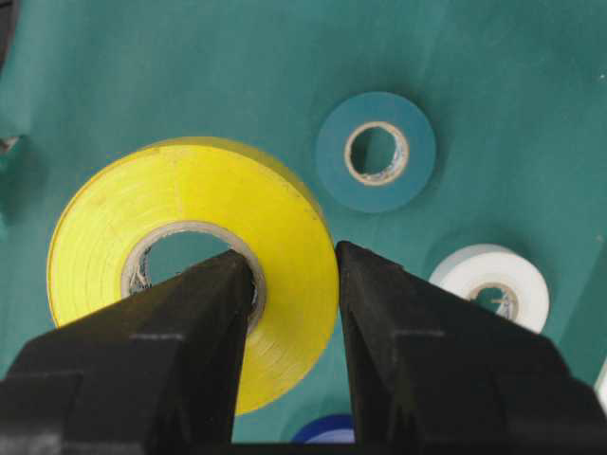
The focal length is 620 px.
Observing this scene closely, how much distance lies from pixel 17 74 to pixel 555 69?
0.306 m

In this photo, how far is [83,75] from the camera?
0.340 m

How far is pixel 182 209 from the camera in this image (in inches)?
5.32

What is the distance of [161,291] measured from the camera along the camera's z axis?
0.111 metres

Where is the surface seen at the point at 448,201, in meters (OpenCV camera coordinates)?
(0.092, -0.021, 0.382)

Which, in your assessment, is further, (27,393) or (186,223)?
(186,223)

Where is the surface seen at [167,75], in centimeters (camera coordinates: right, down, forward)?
(-7.4, -9.0, 34.4)

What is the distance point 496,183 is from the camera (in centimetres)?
38.1

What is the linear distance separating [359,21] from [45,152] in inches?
7.59

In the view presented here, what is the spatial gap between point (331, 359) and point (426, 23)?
21.7 cm

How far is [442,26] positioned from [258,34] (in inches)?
4.11

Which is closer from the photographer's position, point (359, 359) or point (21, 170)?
point (359, 359)

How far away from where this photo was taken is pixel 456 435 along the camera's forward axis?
0.078 meters

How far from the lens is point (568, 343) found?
0.421 m

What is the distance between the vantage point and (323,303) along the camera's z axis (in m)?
0.148

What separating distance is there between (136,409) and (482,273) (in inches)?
12.96

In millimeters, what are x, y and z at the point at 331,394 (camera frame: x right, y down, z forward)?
(21, 108, 416)

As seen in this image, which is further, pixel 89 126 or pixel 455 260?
pixel 455 260

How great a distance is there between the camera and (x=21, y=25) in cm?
32.9

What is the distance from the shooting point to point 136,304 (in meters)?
0.103

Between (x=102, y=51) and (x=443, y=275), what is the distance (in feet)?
0.775

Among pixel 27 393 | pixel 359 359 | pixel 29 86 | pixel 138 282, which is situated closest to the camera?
pixel 27 393

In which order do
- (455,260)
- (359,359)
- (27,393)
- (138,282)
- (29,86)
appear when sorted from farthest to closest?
(455,260) > (29,86) > (138,282) > (359,359) > (27,393)
